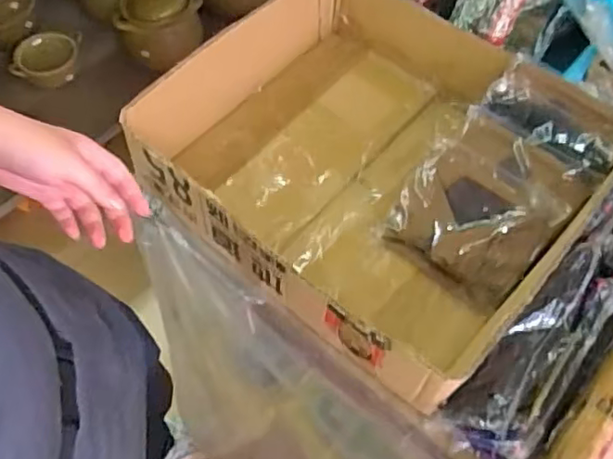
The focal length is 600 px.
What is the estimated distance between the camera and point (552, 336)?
0.642 meters

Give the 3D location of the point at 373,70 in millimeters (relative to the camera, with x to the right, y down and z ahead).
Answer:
(103, -246, 925)

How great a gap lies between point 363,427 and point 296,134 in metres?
0.561

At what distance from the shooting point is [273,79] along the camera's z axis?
2.956 feet

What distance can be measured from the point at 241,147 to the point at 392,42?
0.289m

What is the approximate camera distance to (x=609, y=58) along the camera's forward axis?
0.792m

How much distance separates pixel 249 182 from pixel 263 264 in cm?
18.9

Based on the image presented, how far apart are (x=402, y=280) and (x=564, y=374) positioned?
0.211m

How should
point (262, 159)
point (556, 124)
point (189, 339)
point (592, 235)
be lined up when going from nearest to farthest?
1. point (592, 235)
2. point (556, 124)
3. point (262, 159)
4. point (189, 339)

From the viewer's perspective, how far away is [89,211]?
22.72 inches

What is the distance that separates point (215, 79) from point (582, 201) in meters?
0.493

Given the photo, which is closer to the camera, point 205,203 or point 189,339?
point 205,203

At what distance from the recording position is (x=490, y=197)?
2.393ft

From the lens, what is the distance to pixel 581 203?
72.8 centimetres

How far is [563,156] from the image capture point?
74.7 cm

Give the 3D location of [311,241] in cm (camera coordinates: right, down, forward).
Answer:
(0.6, 1.5, 79.8)

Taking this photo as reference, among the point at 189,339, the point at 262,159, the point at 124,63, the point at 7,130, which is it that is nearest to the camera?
the point at 7,130

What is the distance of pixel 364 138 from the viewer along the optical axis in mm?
859

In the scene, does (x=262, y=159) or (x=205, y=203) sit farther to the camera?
(x=262, y=159)

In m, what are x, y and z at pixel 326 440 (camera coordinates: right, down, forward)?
(0.037, 0.388, 1.134)

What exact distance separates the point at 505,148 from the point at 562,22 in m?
0.284

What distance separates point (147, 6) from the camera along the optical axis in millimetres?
1604

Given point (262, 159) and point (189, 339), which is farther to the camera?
point (189, 339)
